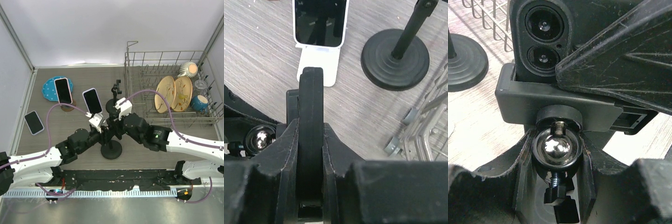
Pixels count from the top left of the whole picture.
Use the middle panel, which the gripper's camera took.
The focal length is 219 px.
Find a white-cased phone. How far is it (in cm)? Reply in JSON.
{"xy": [320, 4], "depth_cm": 28.6}
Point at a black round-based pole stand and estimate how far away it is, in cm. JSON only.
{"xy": [395, 59], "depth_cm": 35.1}
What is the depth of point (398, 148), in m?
0.297
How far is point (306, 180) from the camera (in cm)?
10.1
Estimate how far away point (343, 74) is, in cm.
37.0
